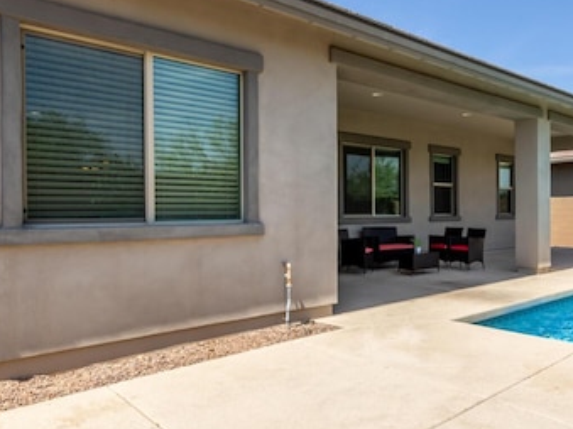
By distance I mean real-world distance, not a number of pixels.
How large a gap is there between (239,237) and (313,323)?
1.55 m

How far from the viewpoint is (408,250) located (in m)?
10.6

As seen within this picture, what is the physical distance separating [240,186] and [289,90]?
4.68 feet

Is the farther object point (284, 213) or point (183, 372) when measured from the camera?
point (284, 213)

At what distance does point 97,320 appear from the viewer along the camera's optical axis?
5144 mm

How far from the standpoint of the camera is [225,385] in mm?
4353

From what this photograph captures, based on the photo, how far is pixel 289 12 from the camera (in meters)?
5.75

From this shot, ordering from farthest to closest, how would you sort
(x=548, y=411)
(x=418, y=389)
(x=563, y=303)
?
1. (x=563, y=303)
2. (x=418, y=389)
3. (x=548, y=411)

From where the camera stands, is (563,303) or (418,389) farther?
(563,303)

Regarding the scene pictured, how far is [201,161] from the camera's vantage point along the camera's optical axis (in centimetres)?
587

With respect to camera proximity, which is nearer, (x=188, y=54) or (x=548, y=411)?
(x=548, y=411)

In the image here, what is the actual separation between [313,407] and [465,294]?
5052mm

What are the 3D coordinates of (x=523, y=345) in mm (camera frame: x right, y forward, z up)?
(2603, 4883, -1454)

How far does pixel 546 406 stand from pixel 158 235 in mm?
4046

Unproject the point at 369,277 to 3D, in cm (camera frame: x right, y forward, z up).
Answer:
(185, 1036, -139)

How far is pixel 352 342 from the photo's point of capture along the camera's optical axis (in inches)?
213

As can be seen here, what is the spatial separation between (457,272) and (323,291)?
5.23 meters

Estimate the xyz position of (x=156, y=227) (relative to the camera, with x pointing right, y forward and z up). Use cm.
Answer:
(-130, 542, -13)

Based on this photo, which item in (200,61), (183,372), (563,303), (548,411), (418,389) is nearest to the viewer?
(548,411)

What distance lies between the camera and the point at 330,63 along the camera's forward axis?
6695 mm

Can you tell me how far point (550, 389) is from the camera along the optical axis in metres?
3.62

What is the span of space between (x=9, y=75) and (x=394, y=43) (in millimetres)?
4531

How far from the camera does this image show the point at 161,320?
548 centimetres
